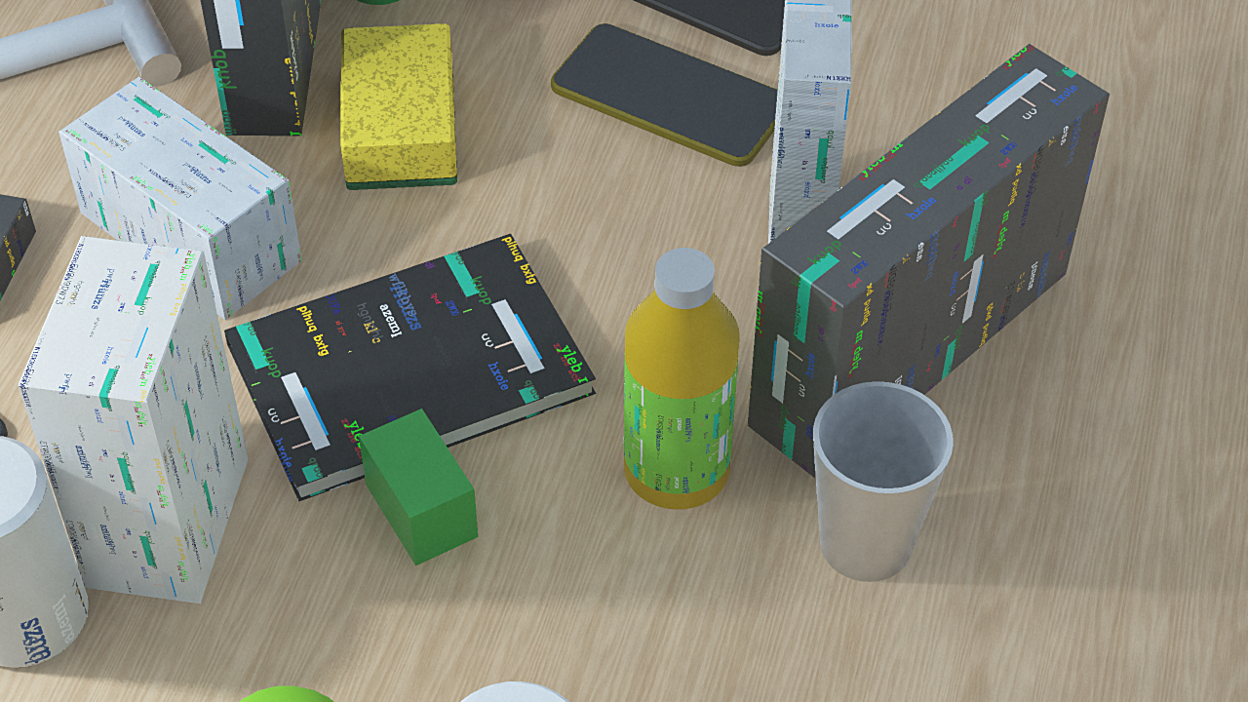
<question>Find the true width of the bottle.</question>
<answer>59mm</answer>
<question>Along its longest axis, how long is the book?</question>
<answer>183mm</answer>
<question>Which is nearest the camera out of the book and the box at pixel (137,417)?</question>
<answer>the box</answer>
